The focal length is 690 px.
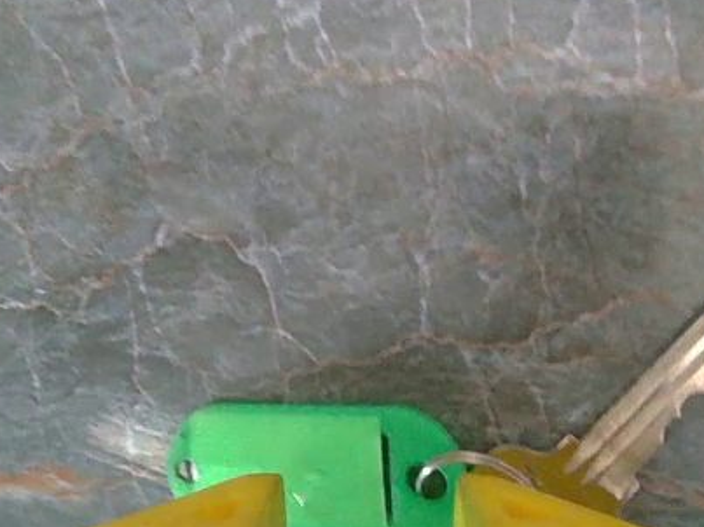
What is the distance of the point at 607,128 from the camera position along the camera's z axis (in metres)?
0.09

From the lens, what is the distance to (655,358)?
9.3cm

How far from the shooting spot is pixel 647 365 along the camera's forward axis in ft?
0.31

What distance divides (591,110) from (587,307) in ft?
0.09

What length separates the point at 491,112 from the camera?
3.72 inches

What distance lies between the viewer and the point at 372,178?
3.95 inches

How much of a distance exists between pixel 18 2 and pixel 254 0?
42mm

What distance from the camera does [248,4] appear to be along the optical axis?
10.2 cm

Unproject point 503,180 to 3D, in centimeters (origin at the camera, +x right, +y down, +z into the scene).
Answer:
(2.1, -1.2, 9.5)

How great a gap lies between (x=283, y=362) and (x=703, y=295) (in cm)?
6.1

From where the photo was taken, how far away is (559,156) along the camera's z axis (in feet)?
0.30

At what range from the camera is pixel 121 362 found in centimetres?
11.6

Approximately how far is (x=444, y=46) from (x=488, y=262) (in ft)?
0.10

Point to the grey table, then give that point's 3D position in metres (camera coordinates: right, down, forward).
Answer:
[327,79], at (-0.004, -0.027, 0.100)

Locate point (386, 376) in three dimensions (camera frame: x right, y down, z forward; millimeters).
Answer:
(5, 17, 103)

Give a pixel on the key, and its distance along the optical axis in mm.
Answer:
(619, 454), 96 mm
